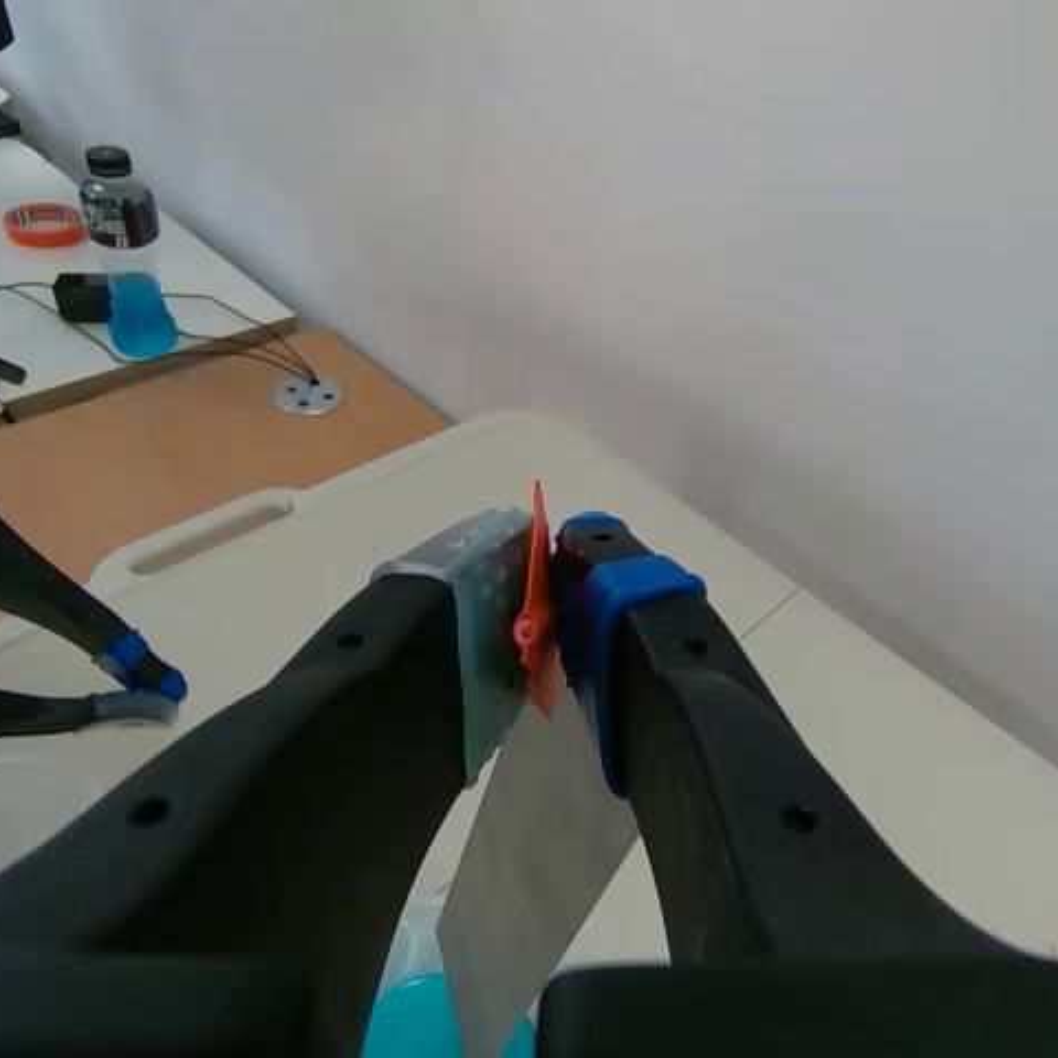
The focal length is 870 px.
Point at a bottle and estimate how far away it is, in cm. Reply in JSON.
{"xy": [117, 199], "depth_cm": 84.9}
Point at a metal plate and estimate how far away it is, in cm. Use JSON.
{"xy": [298, 397], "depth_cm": 98.1}
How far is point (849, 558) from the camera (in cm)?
73.6
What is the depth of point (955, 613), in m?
0.689
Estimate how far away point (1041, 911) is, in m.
0.449
